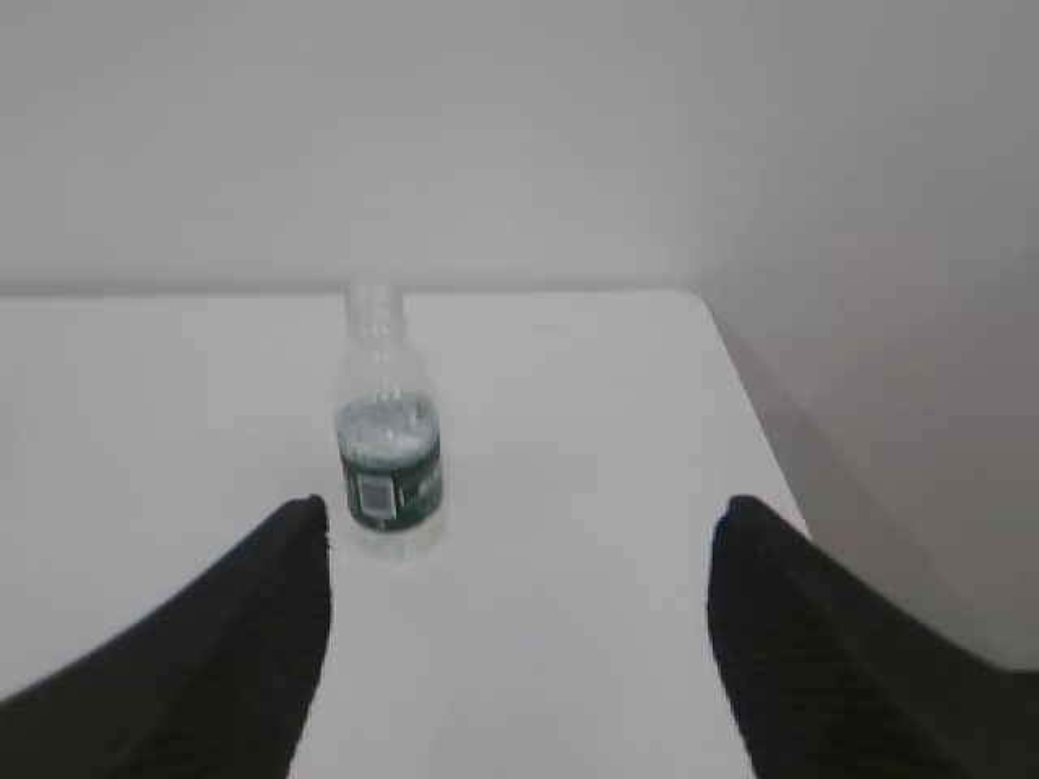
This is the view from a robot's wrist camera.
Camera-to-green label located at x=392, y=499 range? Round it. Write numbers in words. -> Forty-seven centimetres.
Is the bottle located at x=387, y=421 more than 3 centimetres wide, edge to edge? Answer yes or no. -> Yes.
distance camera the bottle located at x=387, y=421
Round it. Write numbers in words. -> Forty-five centimetres.
